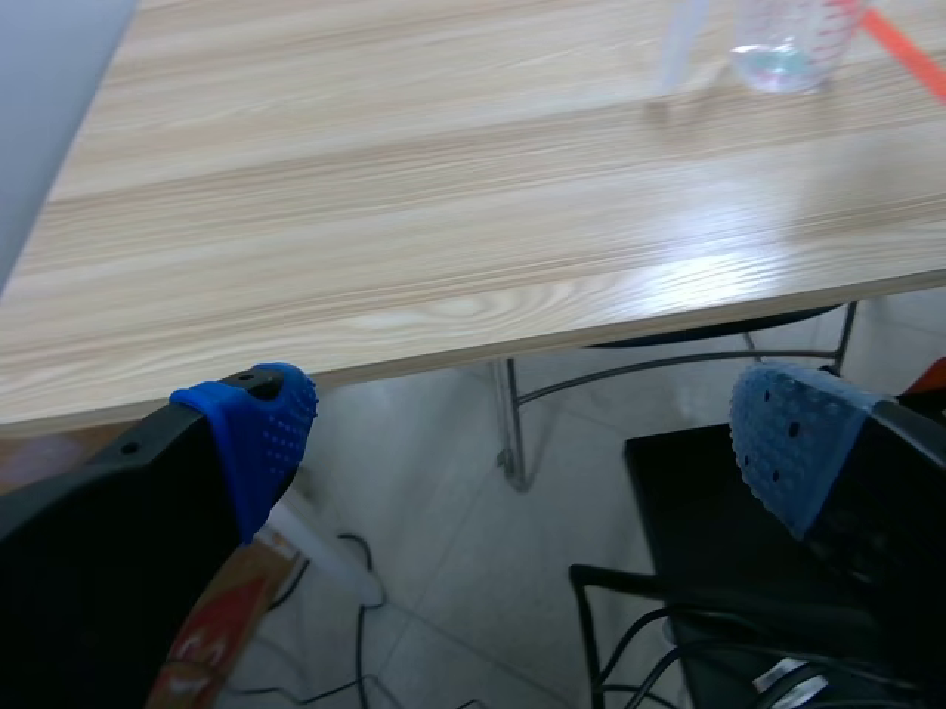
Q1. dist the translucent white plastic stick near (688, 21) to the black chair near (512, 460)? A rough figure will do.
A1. Just about 74 centimeters.

